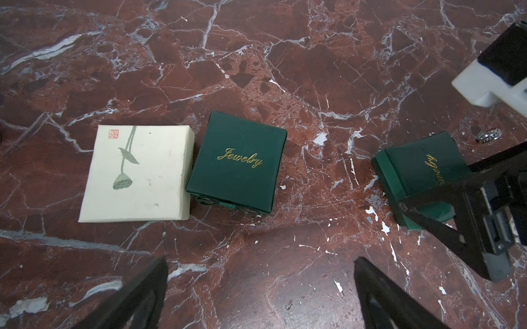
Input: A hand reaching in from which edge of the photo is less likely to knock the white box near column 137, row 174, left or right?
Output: right
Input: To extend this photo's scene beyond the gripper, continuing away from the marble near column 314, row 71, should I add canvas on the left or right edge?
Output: left
